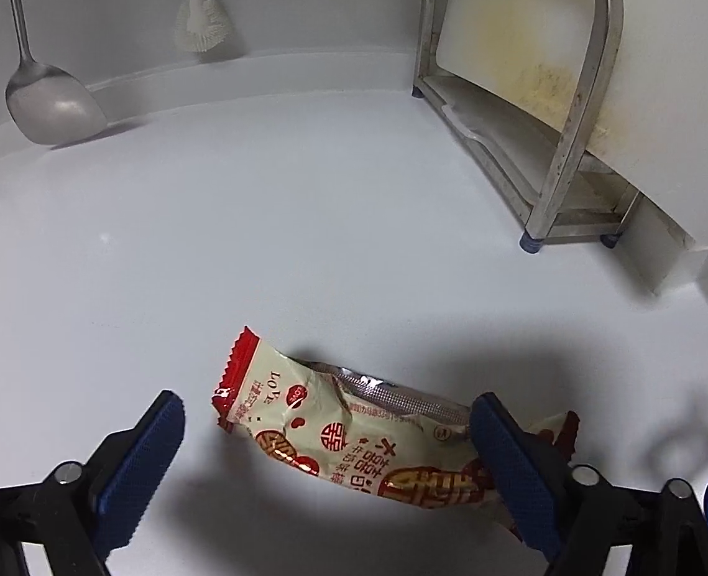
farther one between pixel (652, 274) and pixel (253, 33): Pixel (253, 33).
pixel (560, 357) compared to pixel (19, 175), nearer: Pixel (560, 357).
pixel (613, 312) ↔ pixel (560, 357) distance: 5.5cm.
